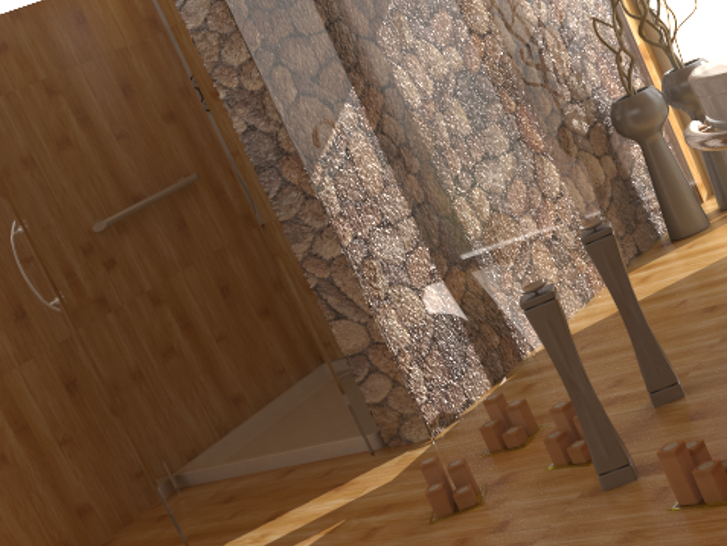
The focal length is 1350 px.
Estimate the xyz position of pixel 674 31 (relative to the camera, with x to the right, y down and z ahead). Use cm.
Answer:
(111, -86, 499)

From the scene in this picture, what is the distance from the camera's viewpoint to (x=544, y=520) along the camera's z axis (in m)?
2.97

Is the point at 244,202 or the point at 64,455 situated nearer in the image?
the point at 64,455

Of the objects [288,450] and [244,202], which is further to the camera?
[244,202]

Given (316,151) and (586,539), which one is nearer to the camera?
(586,539)

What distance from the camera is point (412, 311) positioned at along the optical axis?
12.9 feet

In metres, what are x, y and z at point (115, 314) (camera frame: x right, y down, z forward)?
(-0.88, 0.15, 4.72)

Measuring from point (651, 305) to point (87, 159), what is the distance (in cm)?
201

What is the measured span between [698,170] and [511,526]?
274 cm

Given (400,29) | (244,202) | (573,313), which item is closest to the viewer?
(400,29)

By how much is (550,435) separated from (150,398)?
190cm

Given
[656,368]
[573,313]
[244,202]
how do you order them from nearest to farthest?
[656,368]
[573,313]
[244,202]

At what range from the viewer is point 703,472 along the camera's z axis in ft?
8.74

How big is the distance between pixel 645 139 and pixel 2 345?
92.4 inches

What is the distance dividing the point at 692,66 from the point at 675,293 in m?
1.06

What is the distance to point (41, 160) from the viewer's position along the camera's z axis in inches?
183

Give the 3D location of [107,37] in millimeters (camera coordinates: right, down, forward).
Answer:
(-950, -872, 5004)

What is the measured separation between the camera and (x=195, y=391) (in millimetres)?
4904

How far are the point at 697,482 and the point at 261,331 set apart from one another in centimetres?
275

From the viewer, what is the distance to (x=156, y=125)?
5.07m

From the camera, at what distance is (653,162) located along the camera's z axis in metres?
4.91

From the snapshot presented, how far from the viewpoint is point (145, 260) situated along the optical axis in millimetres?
4881

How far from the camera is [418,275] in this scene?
3995 mm
